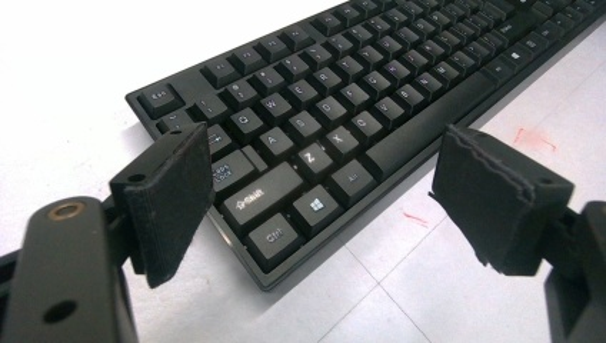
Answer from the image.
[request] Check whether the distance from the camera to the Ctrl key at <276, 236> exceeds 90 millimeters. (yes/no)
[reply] Yes.
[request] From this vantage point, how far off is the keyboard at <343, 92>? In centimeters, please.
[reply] Maybe 17.8 centimeters.
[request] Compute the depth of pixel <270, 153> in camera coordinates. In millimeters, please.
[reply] Close to 153 millimeters.
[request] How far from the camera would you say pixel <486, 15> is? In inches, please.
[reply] Maybe 9.4 inches.
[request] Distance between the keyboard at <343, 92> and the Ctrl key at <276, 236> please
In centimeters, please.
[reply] I'd say 9.3 centimeters.
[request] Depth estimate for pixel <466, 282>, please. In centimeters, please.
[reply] Around 14.7 centimeters.
